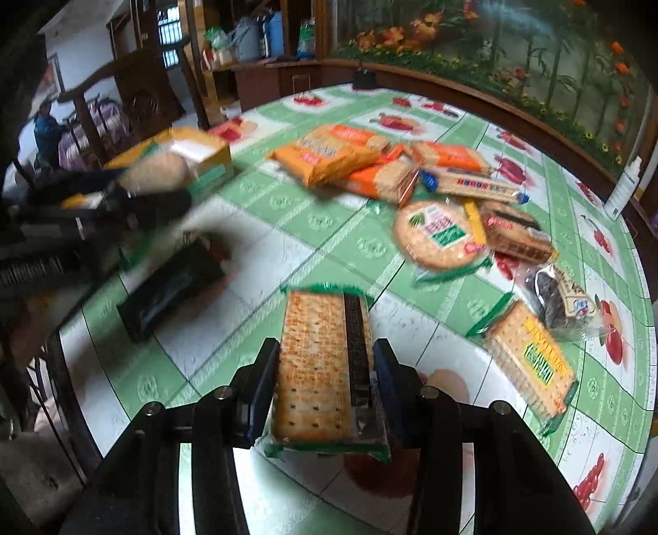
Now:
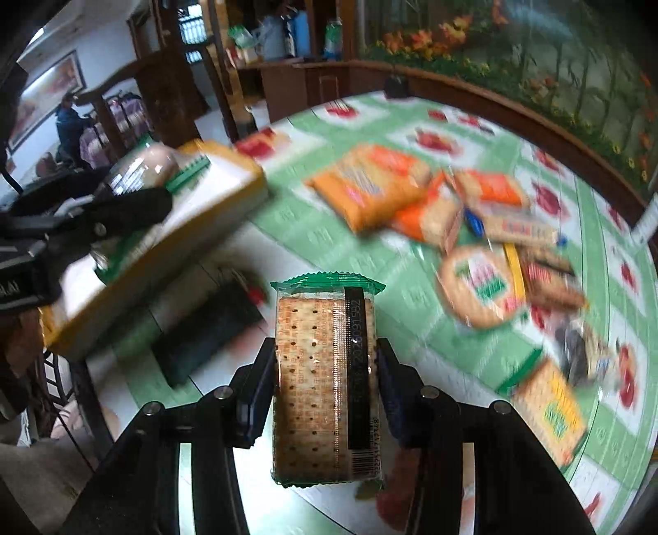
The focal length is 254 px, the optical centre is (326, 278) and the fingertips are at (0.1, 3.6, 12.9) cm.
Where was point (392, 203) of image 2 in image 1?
[345, 163]
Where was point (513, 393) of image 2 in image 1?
[484, 334]
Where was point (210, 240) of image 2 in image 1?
[178, 211]
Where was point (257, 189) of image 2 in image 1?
[223, 163]
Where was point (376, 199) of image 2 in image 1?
[329, 158]
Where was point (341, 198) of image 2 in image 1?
[298, 162]
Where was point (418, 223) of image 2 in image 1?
[372, 181]
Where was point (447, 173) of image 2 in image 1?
[406, 144]
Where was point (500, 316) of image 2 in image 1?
[460, 258]
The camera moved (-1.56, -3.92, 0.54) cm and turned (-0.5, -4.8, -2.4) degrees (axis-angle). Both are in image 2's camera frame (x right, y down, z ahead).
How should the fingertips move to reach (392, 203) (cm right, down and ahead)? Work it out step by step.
In image 1: (345, 163)
Lens distortion: too large to triangulate
Depth by eye ≈ 19.3 cm
Right of the camera ≈ 5.3 cm
Down from the camera ≈ -6.0 cm
Offset = (right, down, depth) - fingertips = (5.3, -6.0, 19.3) - (0.1, 3.6, 12.9) = (5.2, -9.6, 6.4) cm
If I closed now, would that point be between the fingertips? no
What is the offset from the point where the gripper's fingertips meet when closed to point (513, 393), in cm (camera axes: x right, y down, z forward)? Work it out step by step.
In image 1: (484, 334)
Lens distortion: too large to triangulate
Depth by eye ≈ 12.5 cm
Right of the camera ≈ 12.8 cm
Down from the camera ≈ 7.9 cm
Offset = (right, down, depth) - fingertips = (12.8, 7.9, 12.5) - (0.1, 3.6, 12.9) = (12.7, 4.3, -0.4) cm
If I closed now, would that point be between the fingertips? no
